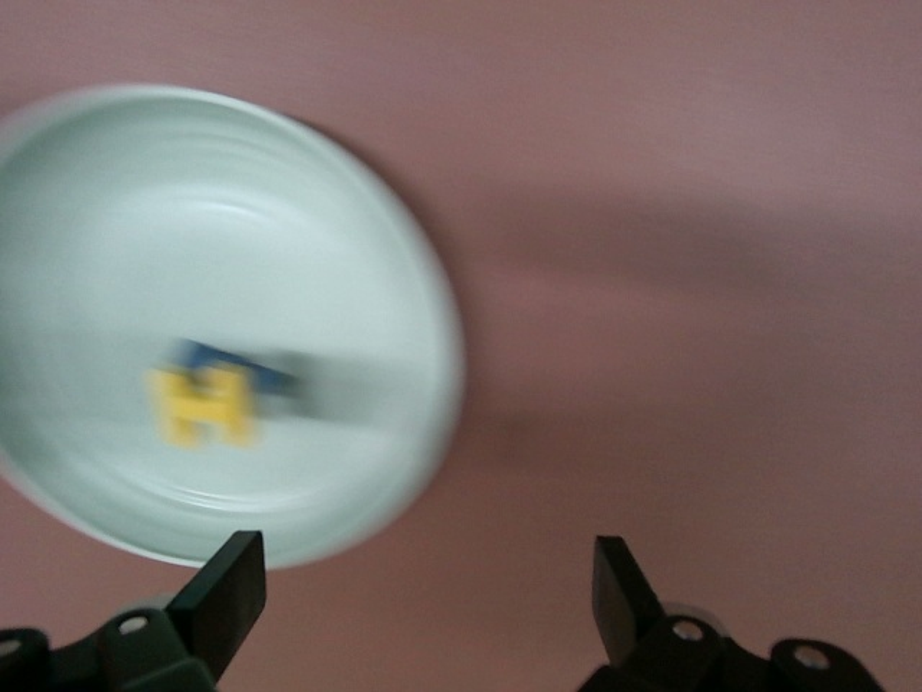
In the wrist camera view, aligning the jaws with the yellow letter near 208,405 takes a move of 8.6cm left and 3.8cm up.
For the fingertips to be even with the yellow letter near 208,405, the arm must advance 4.6cm.
